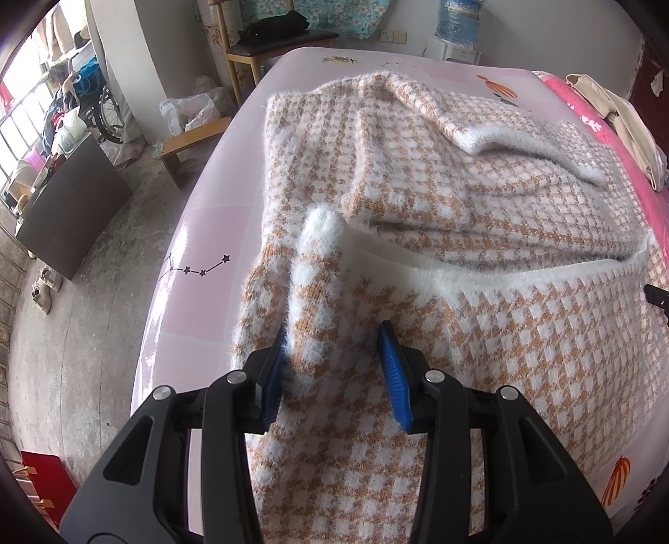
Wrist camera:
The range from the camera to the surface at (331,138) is 17.7 cm.
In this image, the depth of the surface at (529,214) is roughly 12.6 cm.
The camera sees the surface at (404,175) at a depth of 13.9 cm.
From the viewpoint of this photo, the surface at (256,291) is 11.8 cm away.
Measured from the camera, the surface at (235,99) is 110.6 cm away.
